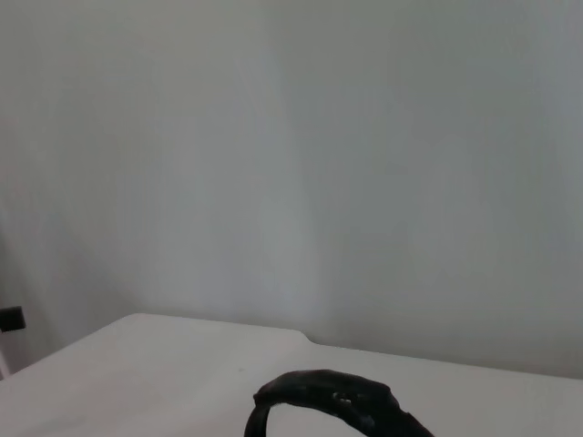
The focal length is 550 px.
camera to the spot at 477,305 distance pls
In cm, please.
51.9 cm.
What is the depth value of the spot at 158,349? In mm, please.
727 mm.
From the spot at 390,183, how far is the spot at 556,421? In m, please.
0.245 m.
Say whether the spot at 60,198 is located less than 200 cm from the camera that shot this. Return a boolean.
True
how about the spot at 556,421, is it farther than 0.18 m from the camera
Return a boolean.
True
